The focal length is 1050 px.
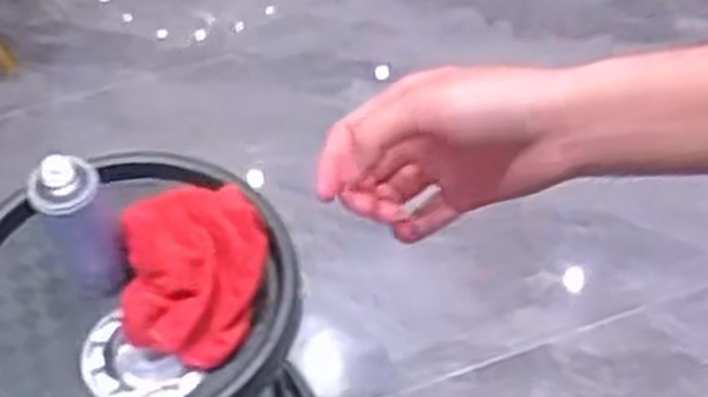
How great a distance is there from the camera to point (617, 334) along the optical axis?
1629 millimetres

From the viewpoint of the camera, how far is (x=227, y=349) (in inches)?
43.95

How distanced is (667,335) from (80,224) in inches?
36.17

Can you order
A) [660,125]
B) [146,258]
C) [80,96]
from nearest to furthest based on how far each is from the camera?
[660,125]
[146,258]
[80,96]

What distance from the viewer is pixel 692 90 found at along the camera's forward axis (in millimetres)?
483

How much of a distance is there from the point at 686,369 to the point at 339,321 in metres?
0.554

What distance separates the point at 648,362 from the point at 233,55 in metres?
0.968

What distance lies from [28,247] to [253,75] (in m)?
0.838

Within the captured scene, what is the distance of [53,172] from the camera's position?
41.90 inches

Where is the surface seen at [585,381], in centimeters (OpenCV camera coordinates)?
(35.5, 28.1, 158.6)

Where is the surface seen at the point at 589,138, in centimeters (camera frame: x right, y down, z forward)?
(10.8, -2.7, 48.2)

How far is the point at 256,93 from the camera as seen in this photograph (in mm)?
1969

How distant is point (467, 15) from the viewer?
2.045 meters

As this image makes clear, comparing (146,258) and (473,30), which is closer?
(146,258)

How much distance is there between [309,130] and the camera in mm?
2014

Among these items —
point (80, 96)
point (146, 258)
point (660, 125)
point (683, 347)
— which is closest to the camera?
point (660, 125)

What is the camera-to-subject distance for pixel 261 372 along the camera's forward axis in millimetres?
1104

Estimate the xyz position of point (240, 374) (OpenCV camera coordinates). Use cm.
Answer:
(-11.7, 18.2, 109.1)

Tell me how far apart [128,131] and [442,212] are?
1533 millimetres

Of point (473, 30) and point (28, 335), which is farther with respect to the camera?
point (473, 30)

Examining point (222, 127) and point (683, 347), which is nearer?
point (683, 347)

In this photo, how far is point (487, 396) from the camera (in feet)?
5.163

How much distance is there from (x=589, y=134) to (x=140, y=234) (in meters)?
0.714
